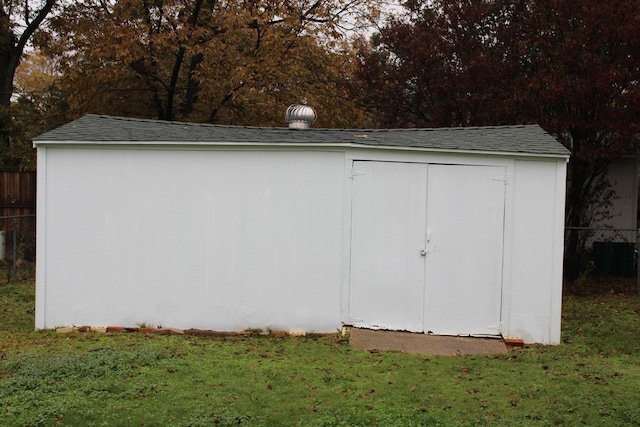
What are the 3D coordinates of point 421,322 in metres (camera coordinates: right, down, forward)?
(1.22, 1.31, 7.46)

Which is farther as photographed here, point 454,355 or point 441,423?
point 454,355

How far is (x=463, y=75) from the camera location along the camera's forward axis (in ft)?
42.6

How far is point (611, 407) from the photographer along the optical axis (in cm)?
488

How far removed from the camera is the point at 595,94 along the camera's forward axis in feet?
37.1

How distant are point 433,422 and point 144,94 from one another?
1354 cm

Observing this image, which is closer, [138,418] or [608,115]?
[138,418]

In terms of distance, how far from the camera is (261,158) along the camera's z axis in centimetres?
750

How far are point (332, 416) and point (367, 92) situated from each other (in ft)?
38.5

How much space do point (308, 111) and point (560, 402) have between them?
17.5 ft

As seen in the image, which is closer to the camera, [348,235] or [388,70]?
[348,235]

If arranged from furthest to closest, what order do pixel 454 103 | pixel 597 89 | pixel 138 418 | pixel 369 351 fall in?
pixel 454 103 → pixel 597 89 → pixel 369 351 → pixel 138 418

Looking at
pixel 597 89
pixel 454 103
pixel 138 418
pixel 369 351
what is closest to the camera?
pixel 138 418

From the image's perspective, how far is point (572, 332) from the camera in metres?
8.18

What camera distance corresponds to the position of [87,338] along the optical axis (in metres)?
7.04

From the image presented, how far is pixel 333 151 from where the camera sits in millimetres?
7410

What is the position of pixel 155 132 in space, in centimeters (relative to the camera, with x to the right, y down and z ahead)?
(-206, -101, 774)

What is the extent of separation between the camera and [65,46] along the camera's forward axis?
53.0ft

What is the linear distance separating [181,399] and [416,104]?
35.8ft

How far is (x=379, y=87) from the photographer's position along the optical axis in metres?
14.7

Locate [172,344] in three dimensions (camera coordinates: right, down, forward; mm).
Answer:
(-1586, 1409, 6656)

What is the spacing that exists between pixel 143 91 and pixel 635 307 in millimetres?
12207

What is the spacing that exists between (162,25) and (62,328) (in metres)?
9.79
